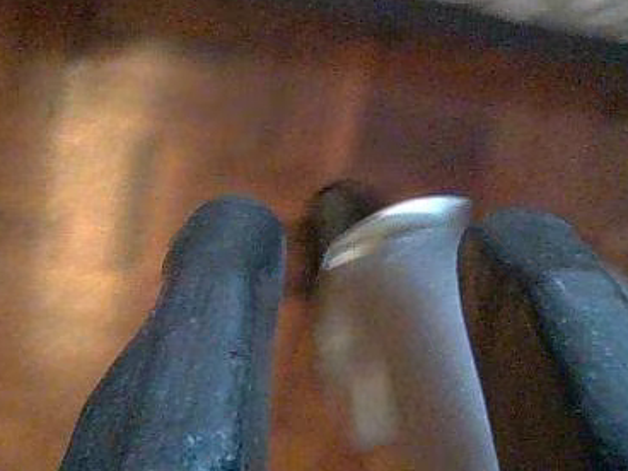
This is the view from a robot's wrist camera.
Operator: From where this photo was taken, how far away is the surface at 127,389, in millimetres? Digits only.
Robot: 65
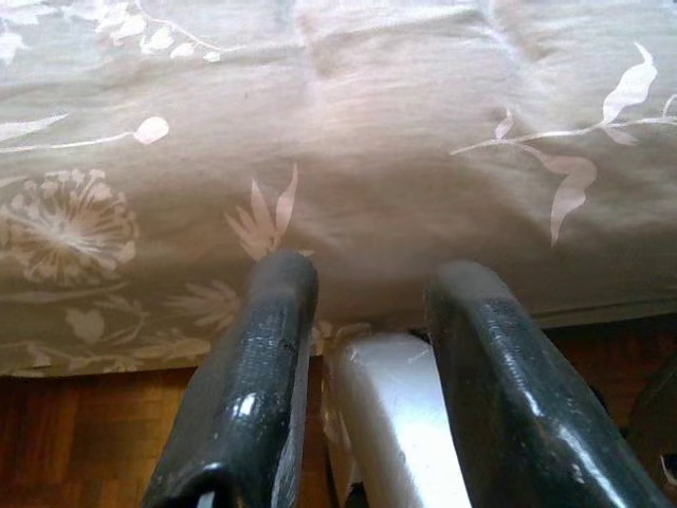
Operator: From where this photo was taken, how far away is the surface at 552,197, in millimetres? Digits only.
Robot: 260
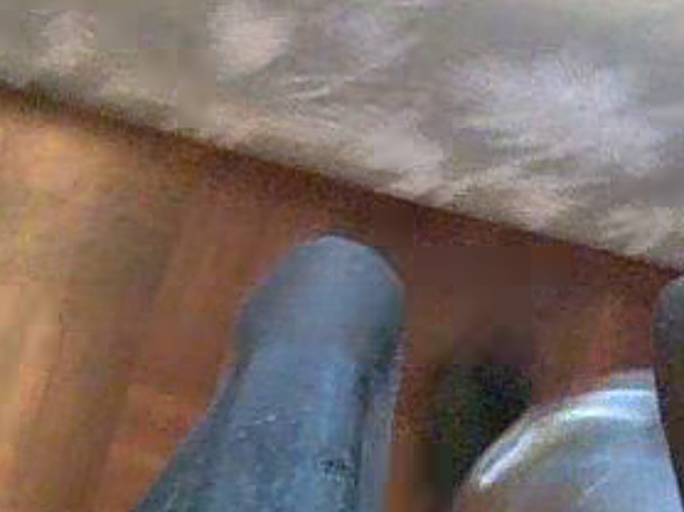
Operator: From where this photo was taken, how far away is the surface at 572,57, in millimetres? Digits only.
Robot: 284
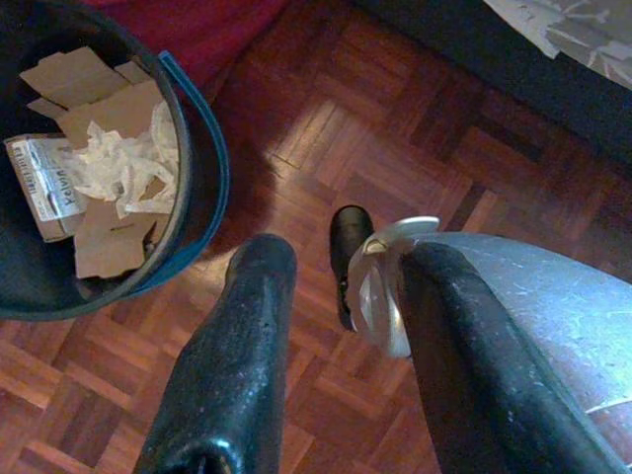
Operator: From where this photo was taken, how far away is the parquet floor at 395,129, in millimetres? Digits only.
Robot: 628
